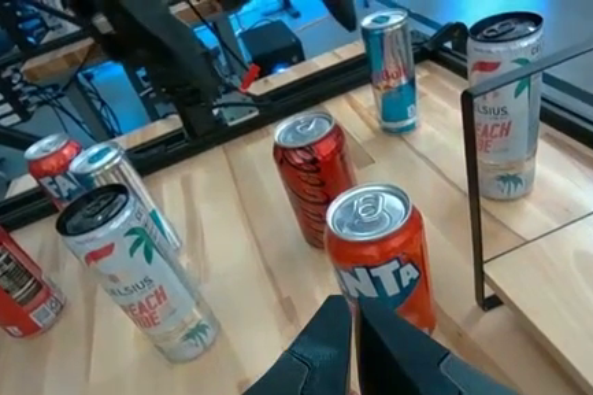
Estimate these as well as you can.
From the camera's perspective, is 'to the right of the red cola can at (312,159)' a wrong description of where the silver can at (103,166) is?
yes

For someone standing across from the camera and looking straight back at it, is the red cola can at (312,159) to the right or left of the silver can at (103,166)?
left

